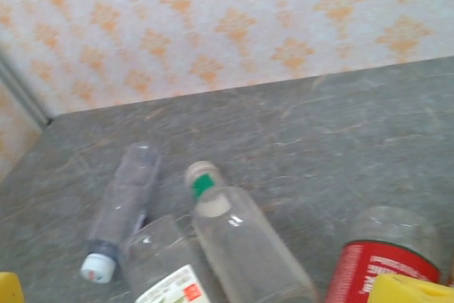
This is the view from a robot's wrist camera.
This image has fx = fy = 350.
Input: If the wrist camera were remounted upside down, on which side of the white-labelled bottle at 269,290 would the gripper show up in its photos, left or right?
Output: Right.
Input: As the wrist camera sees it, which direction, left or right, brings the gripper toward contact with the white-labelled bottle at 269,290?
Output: Right.
